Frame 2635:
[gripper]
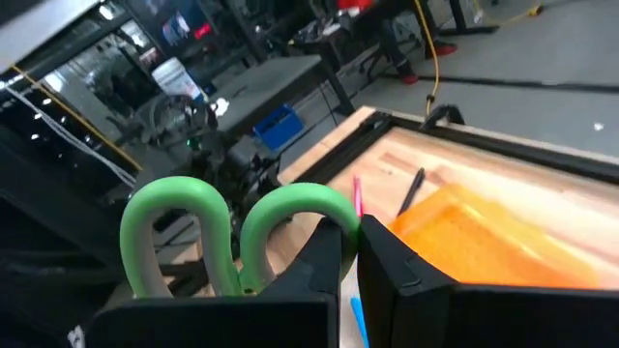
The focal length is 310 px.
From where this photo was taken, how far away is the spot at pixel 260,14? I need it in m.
3.39
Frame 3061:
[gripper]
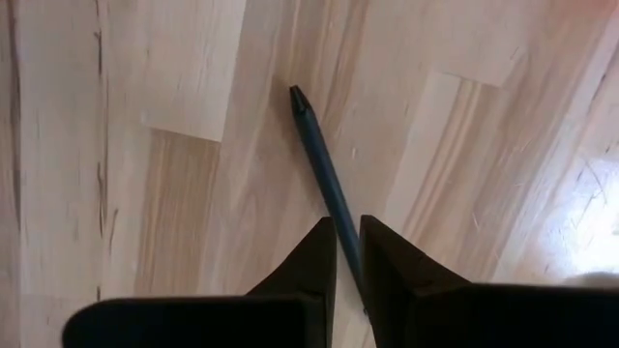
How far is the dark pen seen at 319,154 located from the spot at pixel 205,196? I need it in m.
0.06
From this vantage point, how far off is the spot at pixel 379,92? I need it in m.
0.15
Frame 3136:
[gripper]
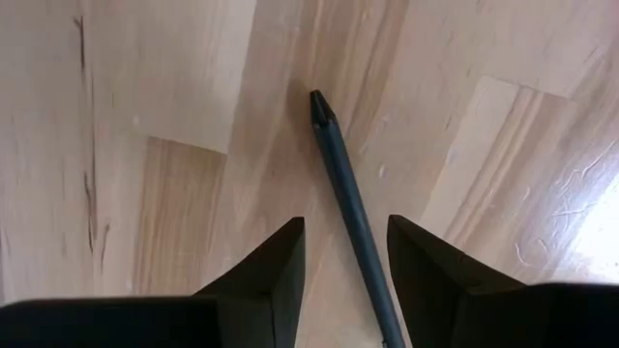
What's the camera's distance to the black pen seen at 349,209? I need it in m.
0.13
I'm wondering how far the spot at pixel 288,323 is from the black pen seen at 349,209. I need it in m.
0.07
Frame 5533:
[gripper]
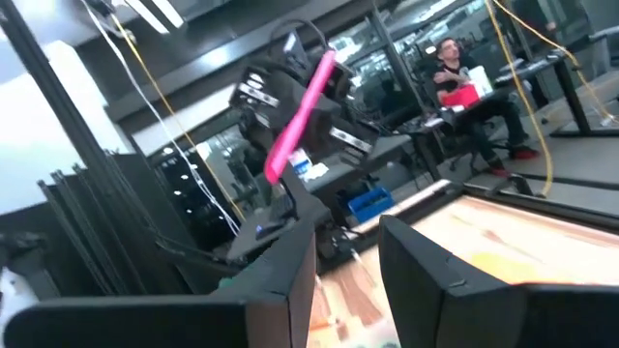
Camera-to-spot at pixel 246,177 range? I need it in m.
3.67
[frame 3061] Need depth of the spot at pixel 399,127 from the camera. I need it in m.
0.15
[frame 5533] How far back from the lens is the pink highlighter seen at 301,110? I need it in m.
0.32
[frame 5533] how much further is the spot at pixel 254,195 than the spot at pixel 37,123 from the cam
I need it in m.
0.95
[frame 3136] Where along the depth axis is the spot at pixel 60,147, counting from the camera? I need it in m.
0.12
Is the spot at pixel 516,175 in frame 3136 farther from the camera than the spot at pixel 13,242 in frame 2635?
no
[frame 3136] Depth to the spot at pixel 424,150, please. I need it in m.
0.13
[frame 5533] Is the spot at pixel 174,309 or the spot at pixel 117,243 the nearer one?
spot at pixel 174,309
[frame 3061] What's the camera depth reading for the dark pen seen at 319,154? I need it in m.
0.15
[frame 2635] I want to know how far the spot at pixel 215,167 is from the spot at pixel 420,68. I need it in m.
2.89
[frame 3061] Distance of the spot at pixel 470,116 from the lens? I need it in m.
0.16
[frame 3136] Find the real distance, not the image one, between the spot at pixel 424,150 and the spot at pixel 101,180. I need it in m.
0.13
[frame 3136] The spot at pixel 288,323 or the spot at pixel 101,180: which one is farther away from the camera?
spot at pixel 101,180
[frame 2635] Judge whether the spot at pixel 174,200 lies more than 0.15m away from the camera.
no
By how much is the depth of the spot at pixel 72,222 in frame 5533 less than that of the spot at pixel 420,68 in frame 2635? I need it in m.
0.41
